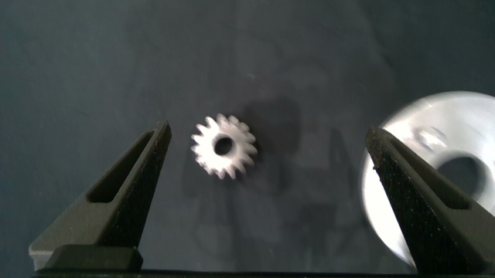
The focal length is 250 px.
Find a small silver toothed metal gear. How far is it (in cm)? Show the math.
Location: (226, 130)
Edge pixels: (202, 166), (245, 124)
Apparent size = sqrt((245 - 202)^2 + (166 - 124)^2) = 60 px
Actual size ≈ 4.3 cm
Distance from the camera = focal length * actual size / apparent size = 250 * 4.3 / 60 = 17.9 cm
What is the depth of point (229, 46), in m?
0.186
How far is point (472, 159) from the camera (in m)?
0.190
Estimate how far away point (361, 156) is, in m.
0.193
